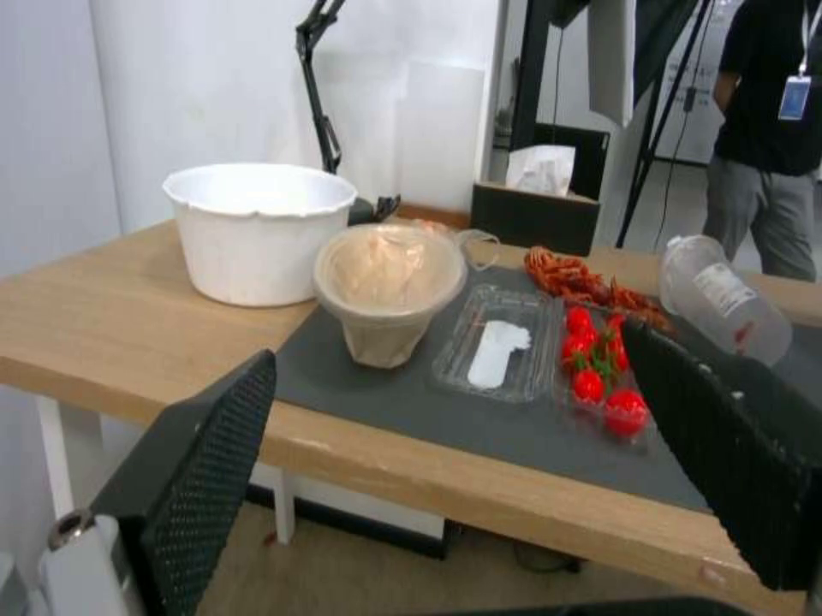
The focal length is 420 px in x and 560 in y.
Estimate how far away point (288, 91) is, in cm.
91.8
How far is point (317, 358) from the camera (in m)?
0.419
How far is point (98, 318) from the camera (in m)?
0.442
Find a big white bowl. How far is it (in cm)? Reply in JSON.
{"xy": [255, 223], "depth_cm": 44.4}
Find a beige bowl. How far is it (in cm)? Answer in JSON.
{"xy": [384, 276], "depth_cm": 49.7}
